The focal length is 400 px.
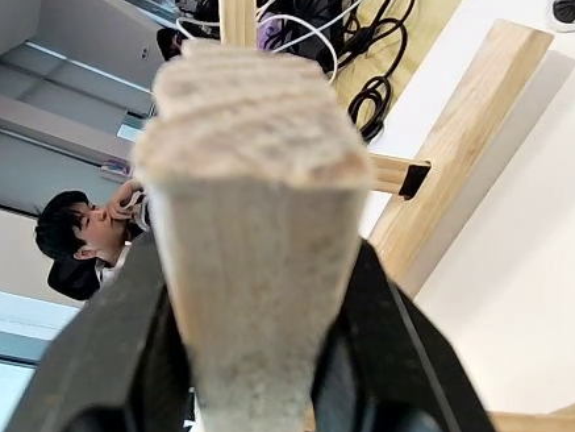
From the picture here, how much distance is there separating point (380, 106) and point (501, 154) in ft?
0.577

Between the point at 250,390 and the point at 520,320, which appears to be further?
the point at 520,320

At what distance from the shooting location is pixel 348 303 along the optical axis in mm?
65

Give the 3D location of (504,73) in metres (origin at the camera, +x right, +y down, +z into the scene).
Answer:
(0.125, -0.083, 0.242)

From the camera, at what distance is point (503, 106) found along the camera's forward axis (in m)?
0.248

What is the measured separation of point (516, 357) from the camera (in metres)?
0.232

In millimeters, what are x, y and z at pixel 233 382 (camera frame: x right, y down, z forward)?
(-10, 29, 71)

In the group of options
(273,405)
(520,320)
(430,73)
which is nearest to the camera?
(273,405)

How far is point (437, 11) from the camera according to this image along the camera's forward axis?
415 millimetres

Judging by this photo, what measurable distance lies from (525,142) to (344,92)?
310 mm

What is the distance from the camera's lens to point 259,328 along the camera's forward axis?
0.063 metres

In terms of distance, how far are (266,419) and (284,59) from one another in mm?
70

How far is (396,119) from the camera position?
0.403 metres

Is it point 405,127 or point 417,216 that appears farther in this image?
point 405,127

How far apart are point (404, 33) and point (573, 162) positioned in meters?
0.276

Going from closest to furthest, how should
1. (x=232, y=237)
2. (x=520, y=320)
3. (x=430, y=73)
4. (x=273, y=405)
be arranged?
(x=232, y=237), (x=273, y=405), (x=520, y=320), (x=430, y=73)

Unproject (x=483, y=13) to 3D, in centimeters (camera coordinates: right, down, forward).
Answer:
(16.0, -16.6, 33.8)

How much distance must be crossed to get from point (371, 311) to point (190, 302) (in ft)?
0.093

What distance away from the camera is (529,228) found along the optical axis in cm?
25.0

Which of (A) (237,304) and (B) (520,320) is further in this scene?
(B) (520,320)

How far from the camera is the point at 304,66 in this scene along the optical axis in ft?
0.245

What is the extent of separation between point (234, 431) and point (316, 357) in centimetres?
2.9

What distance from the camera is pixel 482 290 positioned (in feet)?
0.866
